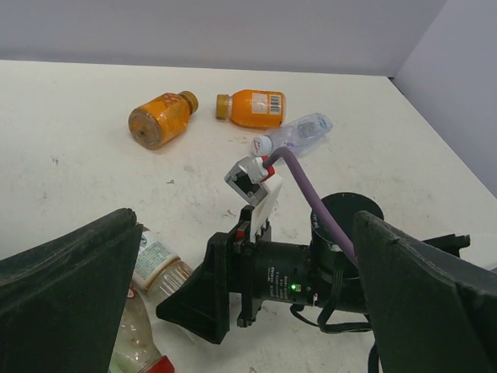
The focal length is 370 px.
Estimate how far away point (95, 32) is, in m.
0.60
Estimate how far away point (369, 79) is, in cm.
92.4
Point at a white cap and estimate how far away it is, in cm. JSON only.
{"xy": [261, 147], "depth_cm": 58.1}
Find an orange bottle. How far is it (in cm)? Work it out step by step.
Pixel: (254, 108)
Opposite edges: (216, 106), (285, 111)
Apparent span = √((285 − 216)² + (111 − 106)²) = 69 px
True span ≈ 11.7 cm
Distance = focal length × true span ÷ apparent span = 370 × 11.7 ÷ 69 = 62.7 cm
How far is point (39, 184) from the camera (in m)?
0.46
